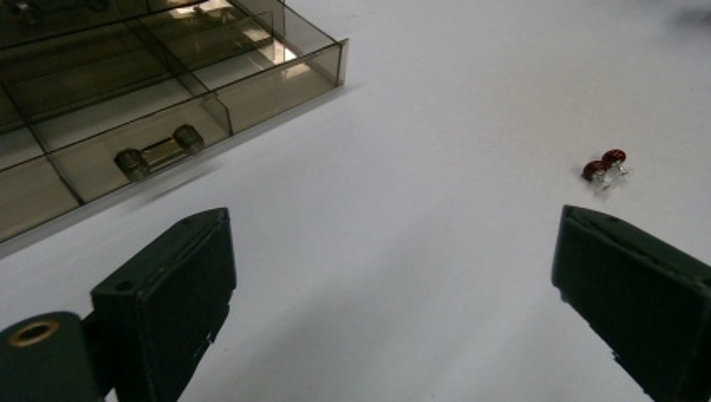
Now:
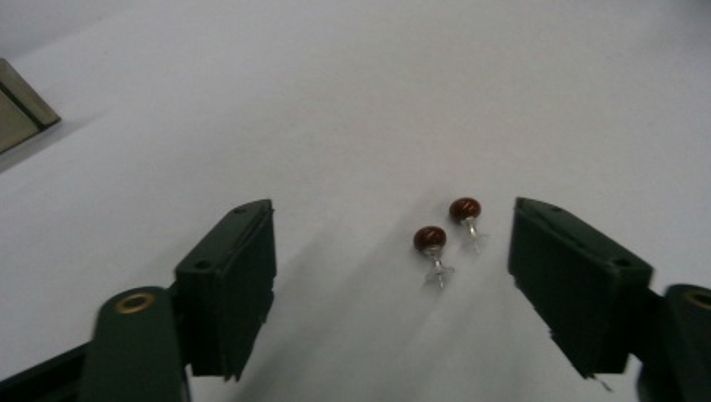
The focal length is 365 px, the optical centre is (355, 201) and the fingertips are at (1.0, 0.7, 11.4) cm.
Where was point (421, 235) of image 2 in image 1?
[590, 165]
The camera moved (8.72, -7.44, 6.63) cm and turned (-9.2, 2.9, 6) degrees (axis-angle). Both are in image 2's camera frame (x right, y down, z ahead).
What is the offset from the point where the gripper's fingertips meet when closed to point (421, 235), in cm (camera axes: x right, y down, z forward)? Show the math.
Match in image 1: (590, 165)
Lens distortion: small
With the camera's turn undone = (590, 165) rotated by (9.2, -2.9, -6) degrees = (564, 83)
Parallax in y = 83 - 235 = -152 px
Pixels from centre = 83 - 201 = -118 px
Depth = (focal length · move down - pixels from centre · move ahead) / parallax = (365 · (-7.44) - (-118) · 6.63) / (-152) = (-2715.6 - (-782.34)) / (-152) = -1933.26 / (-152) = 12.7 cm
Right of the camera = (x - centre x) · depth / focal length = (421 - 355) · 12.7 / 365 = 2.3 cm
Down from the camera = (y - centre y) · depth / focal length = (235 - 201) · 12.7 / 365 = 1.2 cm
From the fingertips = (right, down, depth) - fingertips = (2.3, 1.2, 12.7) - (1.0, 0.7, 11.4) = (1.3, 0.5, 1.3) cm
Between the fingers? maybe
